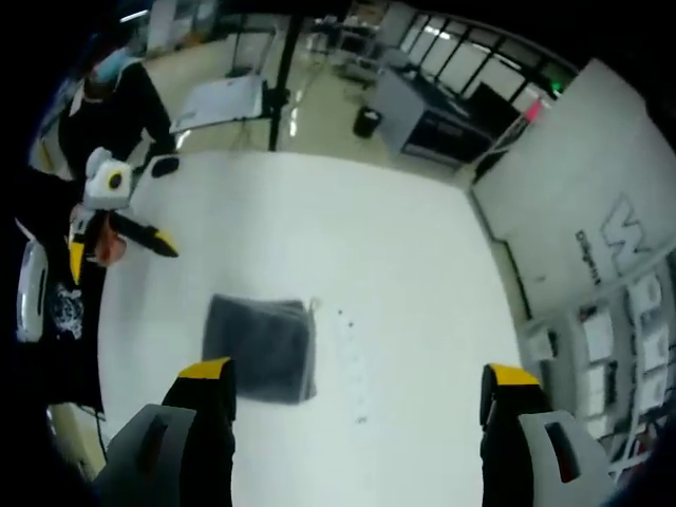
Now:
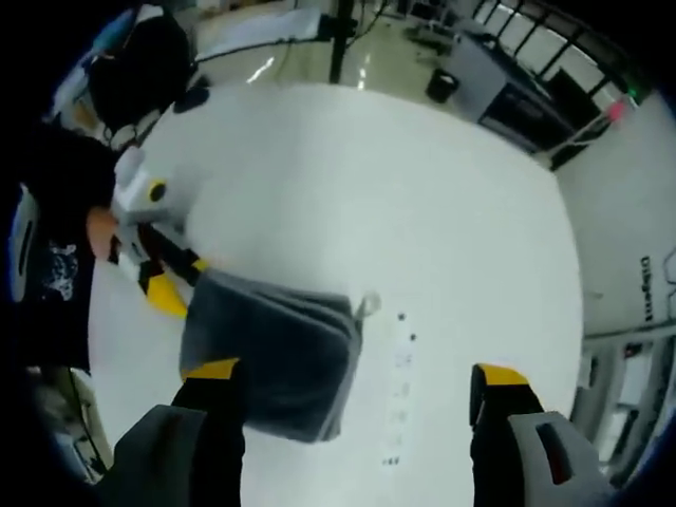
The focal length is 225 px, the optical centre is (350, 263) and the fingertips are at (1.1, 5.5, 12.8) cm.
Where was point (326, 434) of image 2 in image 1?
[305, 393]
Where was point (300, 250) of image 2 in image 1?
[261, 274]
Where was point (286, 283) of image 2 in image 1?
[251, 296]
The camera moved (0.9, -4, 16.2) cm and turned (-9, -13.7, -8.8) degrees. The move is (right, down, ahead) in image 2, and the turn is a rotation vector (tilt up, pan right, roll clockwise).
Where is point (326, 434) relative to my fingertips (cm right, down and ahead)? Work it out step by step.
Match in image 1: (305, 393)
Lens distortion: too large to triangulate
Depth by eye ≈ 19.9 cm
Right of the camera ≈ -2.7 cm
Down from the camera ≈ 19.3 cm
From the fingertips = (right, down, depth) − fingertips = (-2.7, 19.3, 19.9) − (1.1, 5.5, 12.8) = (-3.8, 13.8, 7.1) cm
If I closed now, would that point be between the fingertips? no
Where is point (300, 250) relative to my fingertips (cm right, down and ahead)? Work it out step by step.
Match in image 1: (261, 274)
Lens distortion: too large to triangulate
Depth by eye ≈ 28.7 cm
Right of the camera = (x − centre x) × depth ÷ focal length = (300 − 350) × 28.7 ÷ 225 = -6.4 cm
Down from the camera = (y − centre y) × depth ÷ focal length = (250 − 263) × 28.7 ÷ 225 = -1.7 cm
From the fingertips = (right, down, depth) − fingertips = (-6.4, -1.7, 28.7) − (1.1, 5.5, 12.8) = (-7.5, -7.2, 15.9) cm
If I closed now, would that point be between the fingertips? no
